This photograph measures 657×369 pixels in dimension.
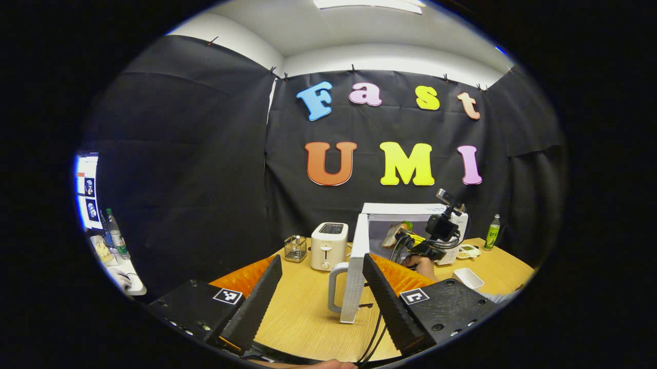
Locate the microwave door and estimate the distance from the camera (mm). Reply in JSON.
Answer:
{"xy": [355, 271], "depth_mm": 177}

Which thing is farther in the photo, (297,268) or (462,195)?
(462,195)

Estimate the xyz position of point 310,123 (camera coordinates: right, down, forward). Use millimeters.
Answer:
(-106, -490, 1022)

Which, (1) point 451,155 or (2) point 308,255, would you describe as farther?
(1) point 451,155

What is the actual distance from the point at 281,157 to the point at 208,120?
535mm

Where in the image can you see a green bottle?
(493, 232)

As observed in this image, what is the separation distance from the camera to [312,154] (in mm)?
1006

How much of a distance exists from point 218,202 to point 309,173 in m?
0.572

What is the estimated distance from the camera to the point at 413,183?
35.69 inches

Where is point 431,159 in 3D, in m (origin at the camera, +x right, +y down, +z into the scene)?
(0.670, -0.201, 0.879)

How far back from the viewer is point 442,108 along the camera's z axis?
832 mm

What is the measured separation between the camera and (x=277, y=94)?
1.043 m

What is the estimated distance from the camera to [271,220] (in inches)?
39.80

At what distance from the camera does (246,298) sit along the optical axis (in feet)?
0.219

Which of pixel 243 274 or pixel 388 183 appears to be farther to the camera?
pixel 388 183

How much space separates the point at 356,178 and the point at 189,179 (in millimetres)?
922

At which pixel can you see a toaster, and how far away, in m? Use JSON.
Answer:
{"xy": [329, 244], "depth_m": 0.516}

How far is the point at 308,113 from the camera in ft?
3.376

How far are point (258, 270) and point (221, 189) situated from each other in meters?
0.812

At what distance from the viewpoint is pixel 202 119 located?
1.981 feet

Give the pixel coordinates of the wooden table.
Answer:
(303, 317)
